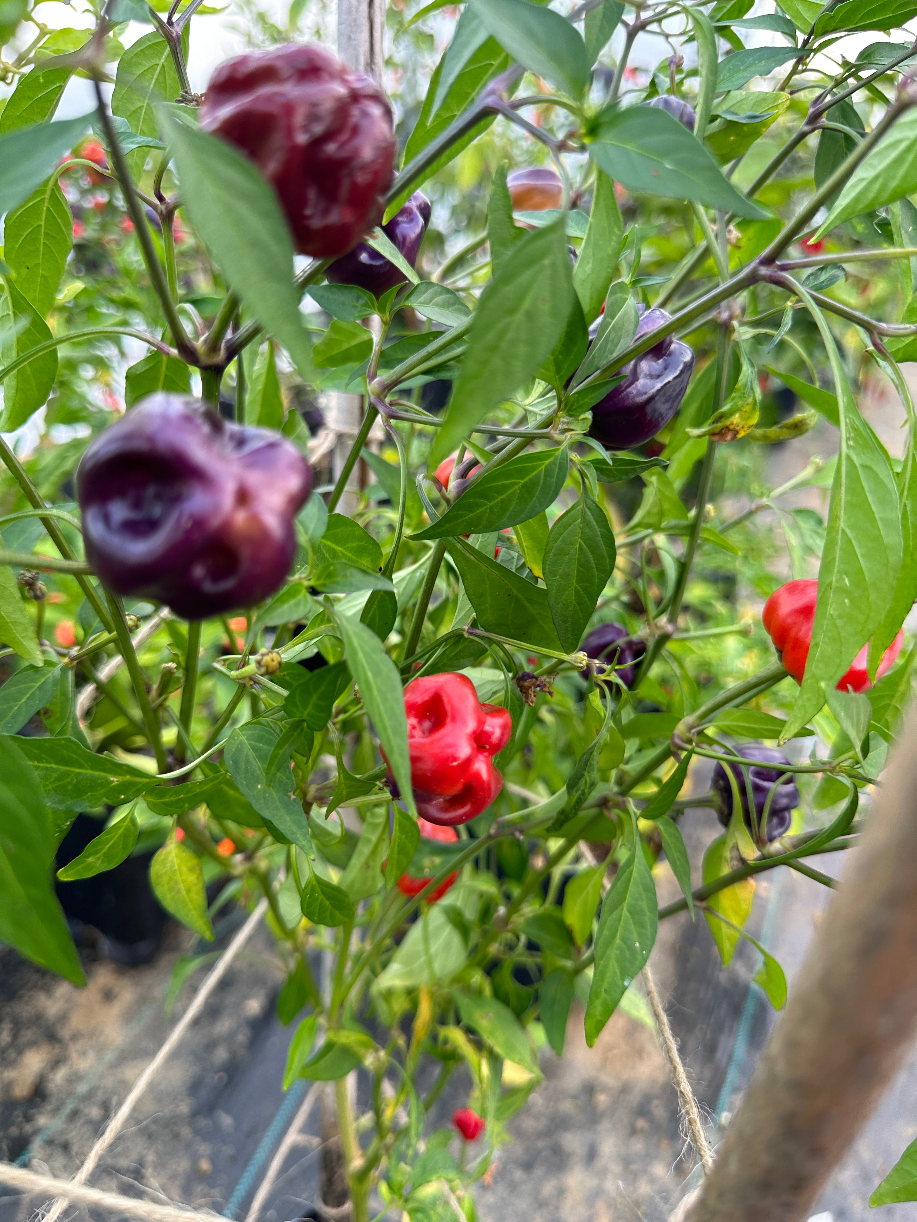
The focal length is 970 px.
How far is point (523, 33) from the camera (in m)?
0.151
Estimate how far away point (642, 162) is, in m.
0.152
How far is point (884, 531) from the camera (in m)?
0.193
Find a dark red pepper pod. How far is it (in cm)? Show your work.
Position in the image: (189, 506)
Opposite edges: (77, 469), (295, 543)
Size in the image = √((295 − 77)² + (543 − 469)²) = 230 px
Real size ≈ 3.4 cm
Distance = focal length × real size ÷ size in the image = 970 × 3.4 ÷ 230 = 14.3 cm
